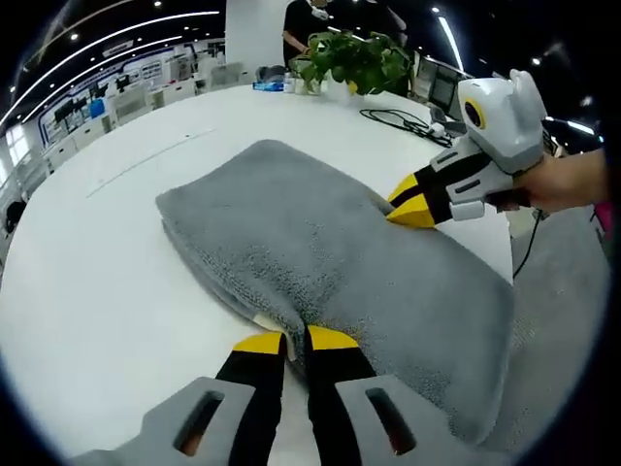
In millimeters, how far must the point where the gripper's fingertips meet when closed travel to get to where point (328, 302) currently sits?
20

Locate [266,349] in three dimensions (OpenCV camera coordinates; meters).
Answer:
(-0.017, 0.052, 0.082)

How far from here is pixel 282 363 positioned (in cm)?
8.0

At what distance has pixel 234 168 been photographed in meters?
0.208

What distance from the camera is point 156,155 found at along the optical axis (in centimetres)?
28.3

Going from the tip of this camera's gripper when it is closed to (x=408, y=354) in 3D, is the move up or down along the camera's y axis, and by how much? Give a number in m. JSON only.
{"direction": "down", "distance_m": 0.026}

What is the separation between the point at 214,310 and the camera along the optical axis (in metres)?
0.131

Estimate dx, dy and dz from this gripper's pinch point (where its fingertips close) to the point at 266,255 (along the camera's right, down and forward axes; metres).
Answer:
(-0.024, -0.037, 0.017)

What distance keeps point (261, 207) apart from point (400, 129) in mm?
501

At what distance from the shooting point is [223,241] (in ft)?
0.477

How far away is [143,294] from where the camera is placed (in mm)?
127

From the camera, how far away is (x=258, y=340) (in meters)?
0.091

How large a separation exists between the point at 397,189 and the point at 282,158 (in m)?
0.135

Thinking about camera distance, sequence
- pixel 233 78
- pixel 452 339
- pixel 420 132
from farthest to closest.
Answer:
pixel 233 78 → pixel 420 132 → pixel 452 339

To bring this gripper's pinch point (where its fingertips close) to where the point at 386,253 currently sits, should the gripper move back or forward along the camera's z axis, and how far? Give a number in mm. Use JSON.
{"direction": "forward", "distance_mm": 35}

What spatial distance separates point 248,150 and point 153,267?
0.555ft

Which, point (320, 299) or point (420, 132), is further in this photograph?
point (420, 132)

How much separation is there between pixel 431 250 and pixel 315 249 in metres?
0.108

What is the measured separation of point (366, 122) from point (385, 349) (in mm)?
515

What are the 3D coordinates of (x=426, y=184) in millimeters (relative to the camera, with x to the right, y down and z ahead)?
(125, -53, 181)

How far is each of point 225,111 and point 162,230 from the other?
0.448m

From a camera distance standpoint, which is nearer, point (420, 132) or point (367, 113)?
point (420, 132)

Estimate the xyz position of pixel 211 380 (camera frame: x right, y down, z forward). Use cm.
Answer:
(-3.3, 5.0, 5.3)

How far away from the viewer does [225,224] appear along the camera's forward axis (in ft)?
0.511

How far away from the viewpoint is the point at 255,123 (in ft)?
1.243

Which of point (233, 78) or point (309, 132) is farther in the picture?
point (233, 78)

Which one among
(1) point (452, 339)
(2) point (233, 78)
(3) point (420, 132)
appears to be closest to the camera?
(1) point (452, 339)
